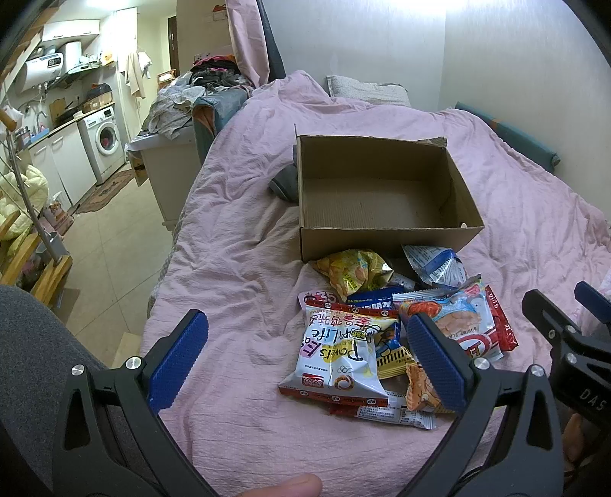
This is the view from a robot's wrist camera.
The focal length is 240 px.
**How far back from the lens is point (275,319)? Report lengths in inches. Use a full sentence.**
From the lens, point (275,319) is about 10.8 inches away.

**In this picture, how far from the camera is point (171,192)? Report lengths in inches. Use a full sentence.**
Point (171,192) is at a depth of 34.4 inches.

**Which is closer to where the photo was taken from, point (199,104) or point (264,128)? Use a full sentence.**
From the camera's viewpoint, the closer of point (199,104) and point (264,128) is point (199,104).

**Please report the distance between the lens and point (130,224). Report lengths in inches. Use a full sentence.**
Along the camera's viewing axis, point (130,224) is 47.3 inches out.

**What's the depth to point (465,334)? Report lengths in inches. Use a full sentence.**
The estimated depth of point (465,334) from the camera is 7.3 inches.

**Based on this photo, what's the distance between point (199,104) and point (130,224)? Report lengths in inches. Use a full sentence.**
Measured point to point, point (199,104) and point (130,224) are 46.0 inches apart.

